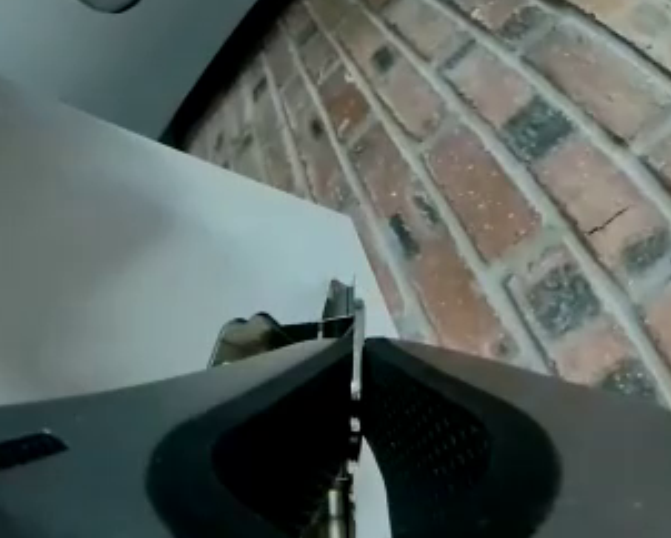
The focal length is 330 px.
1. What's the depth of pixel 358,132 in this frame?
Depth: 31.2 centimetres.
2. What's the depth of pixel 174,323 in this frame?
Depth: 14.5 centimetres.
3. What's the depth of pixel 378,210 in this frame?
Depth: 28.6 centimetres.
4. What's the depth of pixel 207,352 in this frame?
Depth: 15.2 centimetres.
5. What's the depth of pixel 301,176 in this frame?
Depth: 36.7 centimetres.
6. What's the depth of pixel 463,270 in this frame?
Depth: 22.8 centimetres.
